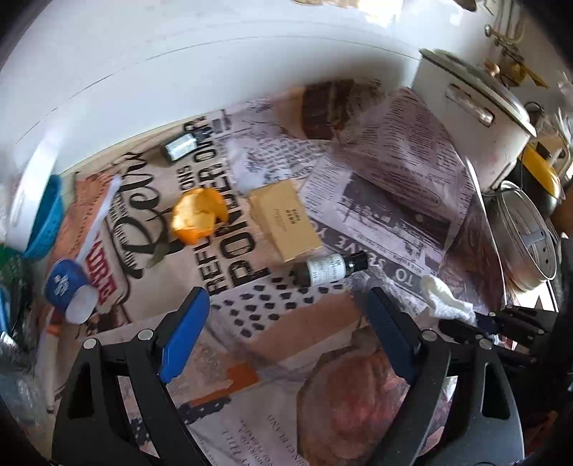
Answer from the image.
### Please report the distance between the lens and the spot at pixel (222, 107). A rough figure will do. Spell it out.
Three hundred four millimetres.

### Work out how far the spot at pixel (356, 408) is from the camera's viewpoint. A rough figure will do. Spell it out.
One hundred forty-seven millimetres.

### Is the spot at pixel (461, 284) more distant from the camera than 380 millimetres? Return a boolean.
False

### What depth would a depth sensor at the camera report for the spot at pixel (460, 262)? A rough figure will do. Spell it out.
Two hundred thirty-four millimetres.

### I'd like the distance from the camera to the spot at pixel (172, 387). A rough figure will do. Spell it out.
One hundred forty-six millimetres.

